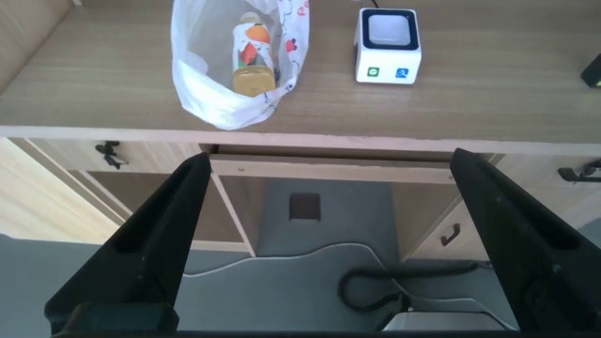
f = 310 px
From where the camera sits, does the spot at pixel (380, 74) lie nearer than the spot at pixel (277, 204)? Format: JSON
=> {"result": true}
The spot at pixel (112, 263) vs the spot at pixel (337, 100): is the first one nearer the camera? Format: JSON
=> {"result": true}
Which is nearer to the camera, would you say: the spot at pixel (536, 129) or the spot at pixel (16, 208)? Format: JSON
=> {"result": "spot at pixel (536, 129)"}
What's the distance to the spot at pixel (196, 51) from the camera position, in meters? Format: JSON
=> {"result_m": 0.484}
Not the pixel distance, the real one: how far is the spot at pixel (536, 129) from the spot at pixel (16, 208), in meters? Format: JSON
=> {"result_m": 1.208}
